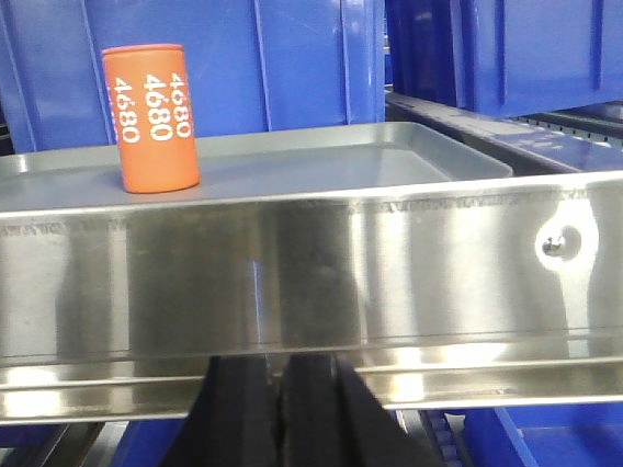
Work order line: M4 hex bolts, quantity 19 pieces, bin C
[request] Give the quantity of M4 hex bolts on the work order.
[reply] 19 pieces
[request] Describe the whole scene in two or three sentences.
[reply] An orange cylinder printed with the number 4680 in white stands on a flat grey surface with a shiny metal front. Blue panels rise behind it, and more blue parts show underneath. Dark, blurry shapes, probably part of the gripper, reach in from the bottom edge.
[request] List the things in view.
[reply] Orange cylinder, grey metal-edged platform, blue panels, dark gripper parts
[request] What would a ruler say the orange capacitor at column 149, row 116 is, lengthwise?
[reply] 8.3cm
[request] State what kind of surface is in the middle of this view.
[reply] It is a flat grey surface with a shiny metal front edge.
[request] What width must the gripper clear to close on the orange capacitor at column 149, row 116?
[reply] 4.6cm
